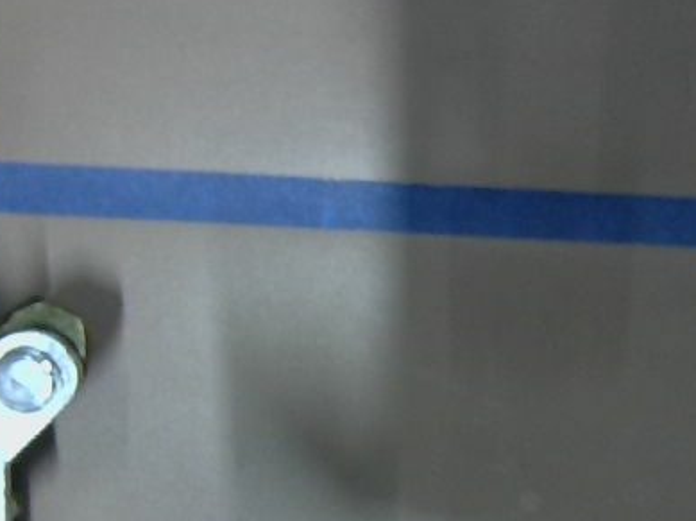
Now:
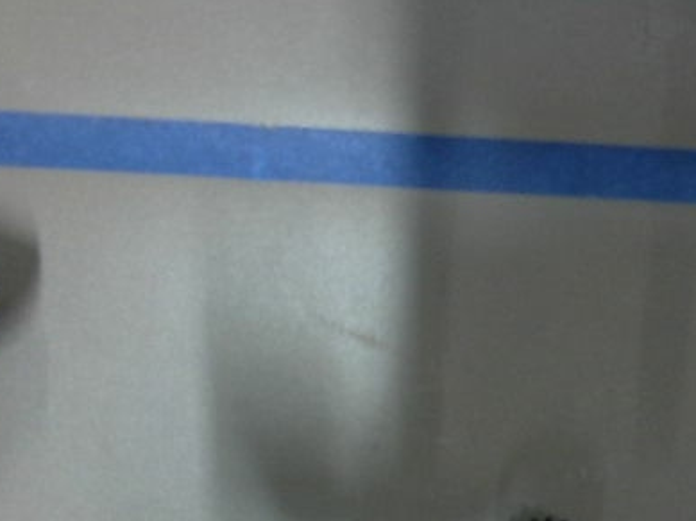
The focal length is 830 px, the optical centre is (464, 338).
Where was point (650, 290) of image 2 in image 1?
[690, 329]
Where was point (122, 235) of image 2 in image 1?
[200, 281]
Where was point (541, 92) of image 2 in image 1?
[591, 147]
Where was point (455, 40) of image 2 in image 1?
[512, 99]
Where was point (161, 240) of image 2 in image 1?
[237, 285]
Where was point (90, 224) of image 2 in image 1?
[170, 271]
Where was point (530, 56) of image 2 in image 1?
[582, 114]
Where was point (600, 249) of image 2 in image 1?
[644, 291]
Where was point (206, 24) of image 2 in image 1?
[280, 85]
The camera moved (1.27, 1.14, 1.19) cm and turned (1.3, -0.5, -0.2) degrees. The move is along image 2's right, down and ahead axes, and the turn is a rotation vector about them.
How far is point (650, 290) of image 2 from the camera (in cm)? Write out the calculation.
Match in image 1: (690, 329)
Lens distortion: small
Without the rotation = (690, 329) rotated by (-1.3, 0.5, 0.2) degrees = (698, 349)
Parallax in y = 349 − 290 = 59 px
Pixels from centre = 349 − 338 = 11 px
Depth = (focal length × move down − pixels from centre × move ahead) ÷ parallax = (830 × 1.14 − 11 × 1.19) ÷ 59 = (946.2 − 13.09) ÷ 59 = 933.11 ÷ 59 = 15.8 cm
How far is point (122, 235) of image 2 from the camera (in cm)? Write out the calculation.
Match in image 1: (200, 281)
Lens distortion: small
Without the rotation = (200, 281) rotated by (-1.3, 0.5, 0.2) degrees = (208, 299)
Parallax in x = 208 − 122 = 86 px
Pixels from centre = 208 − 464 = -256 px
Depth = (focal length × move right − pixels from centre × move ahead) ÷ parallax = (830 × 1.27 − (-256) × 1.19) ÷ 86 = (1054.1 − (-304.64)) ÷ 86 = 1358.74 ÷ 86 = 15.8 cm
